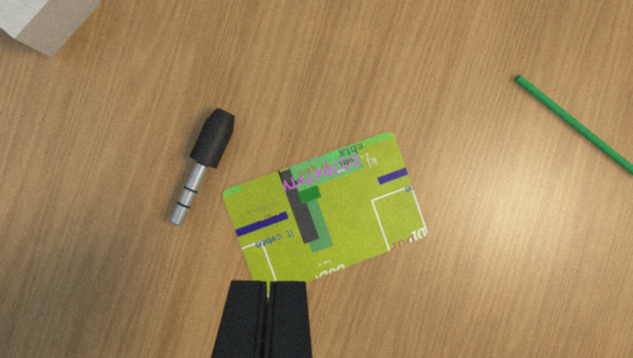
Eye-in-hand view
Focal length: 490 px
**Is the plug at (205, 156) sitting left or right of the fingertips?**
left

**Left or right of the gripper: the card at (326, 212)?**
right

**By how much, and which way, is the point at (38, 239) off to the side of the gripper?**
left by 11.1 cm

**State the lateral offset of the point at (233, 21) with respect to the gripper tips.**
left by 2.5 cm

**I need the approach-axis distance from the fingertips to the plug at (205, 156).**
8.8 cm

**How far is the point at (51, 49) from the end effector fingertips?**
15.7 cm

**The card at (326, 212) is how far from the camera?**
23.2 cm

